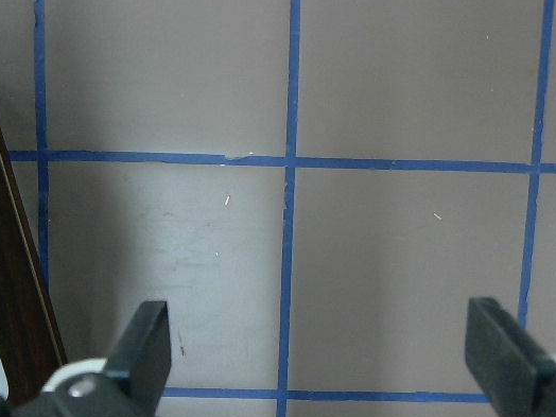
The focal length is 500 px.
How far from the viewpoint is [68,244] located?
0.480m

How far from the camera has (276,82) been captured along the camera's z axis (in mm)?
461

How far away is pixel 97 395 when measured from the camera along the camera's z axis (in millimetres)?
99

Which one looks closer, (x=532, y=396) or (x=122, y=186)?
(x=532, y=396)

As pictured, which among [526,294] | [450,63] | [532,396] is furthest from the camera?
[526,294]

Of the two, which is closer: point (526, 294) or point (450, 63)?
point (450, 63)

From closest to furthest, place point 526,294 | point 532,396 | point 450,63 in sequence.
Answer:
point 532,396 → point 450,63 → point 526,294

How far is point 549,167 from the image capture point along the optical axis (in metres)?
0.475

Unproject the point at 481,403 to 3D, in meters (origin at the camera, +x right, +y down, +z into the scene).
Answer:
(0.206, 0.198, 0.509)

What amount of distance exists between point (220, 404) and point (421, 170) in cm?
30.6

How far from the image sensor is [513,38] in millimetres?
457

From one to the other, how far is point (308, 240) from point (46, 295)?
256 mm

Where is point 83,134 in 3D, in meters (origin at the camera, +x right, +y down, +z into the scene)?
(-0.183, -0.070, 0.466)

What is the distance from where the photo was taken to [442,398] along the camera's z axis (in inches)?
19.99

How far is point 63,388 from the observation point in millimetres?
100

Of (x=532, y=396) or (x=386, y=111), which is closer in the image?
(x=532, y=396)

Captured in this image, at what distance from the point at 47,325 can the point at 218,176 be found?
0.211m

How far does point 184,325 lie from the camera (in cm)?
49.3

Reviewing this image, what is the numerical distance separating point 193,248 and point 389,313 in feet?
0.666

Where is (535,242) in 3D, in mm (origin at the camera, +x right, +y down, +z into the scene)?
(252, 33, 485)

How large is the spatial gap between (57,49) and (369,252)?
1.150ft

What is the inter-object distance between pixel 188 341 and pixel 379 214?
225 mm

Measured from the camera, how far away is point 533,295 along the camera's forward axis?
49.3cm
